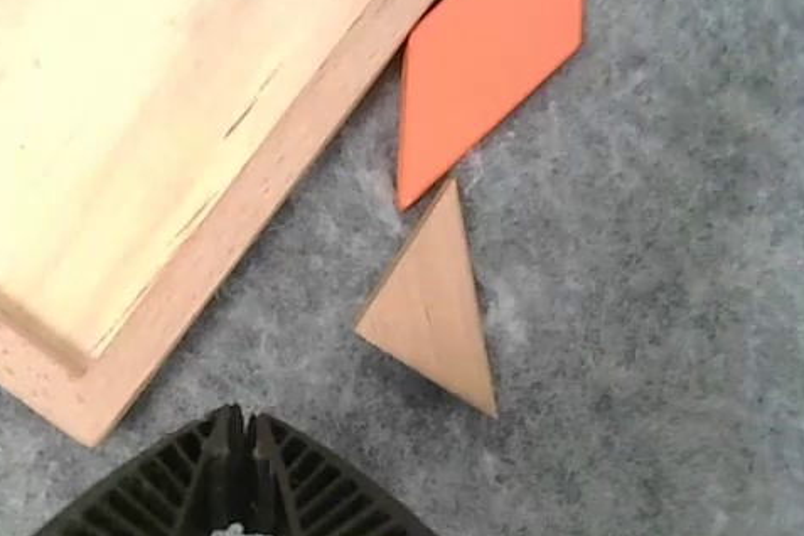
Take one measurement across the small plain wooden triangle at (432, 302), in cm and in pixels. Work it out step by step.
Real size ≈ 2.3 cm
Opposite edges: (360, 315), (477, 295)
Size in pixels = √((477 − 360)² + (315 − 295)²) = 119 px
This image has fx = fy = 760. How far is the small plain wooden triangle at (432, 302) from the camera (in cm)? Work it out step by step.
Distance from the camera = focal length × real size ÷ size in pixels = 760 × 2.3 ÷ 119 = 14.7 cm
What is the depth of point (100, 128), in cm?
14.9
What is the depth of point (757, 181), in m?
0.164
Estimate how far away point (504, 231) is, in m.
0.158
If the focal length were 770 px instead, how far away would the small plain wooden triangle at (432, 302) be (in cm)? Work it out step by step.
Distance from the camera = focal length × real size ÷ size in pixels = 770 × 2.3 ÷ 119 = 14.9 cm
